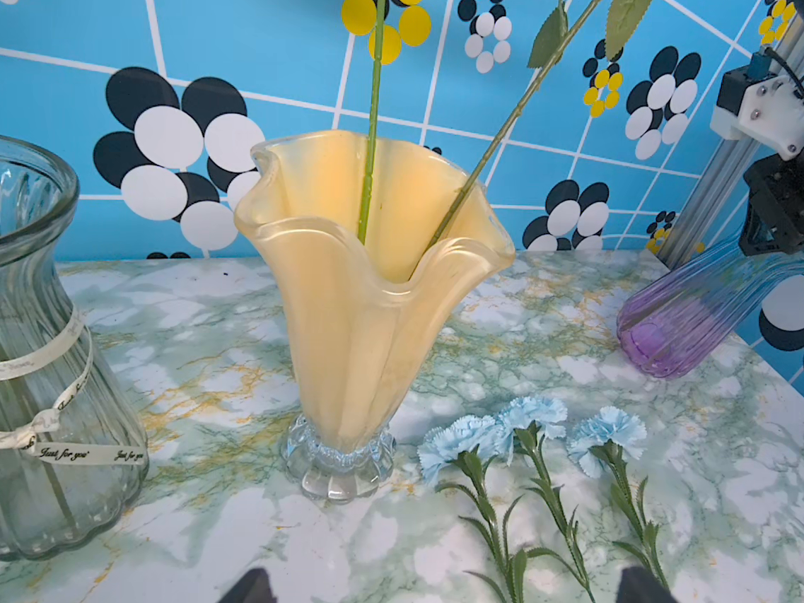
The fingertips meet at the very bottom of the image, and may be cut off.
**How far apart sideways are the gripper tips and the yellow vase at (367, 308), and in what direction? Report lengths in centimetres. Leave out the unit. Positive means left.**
3.3

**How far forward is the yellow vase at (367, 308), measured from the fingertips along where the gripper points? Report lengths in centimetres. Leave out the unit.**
14.3

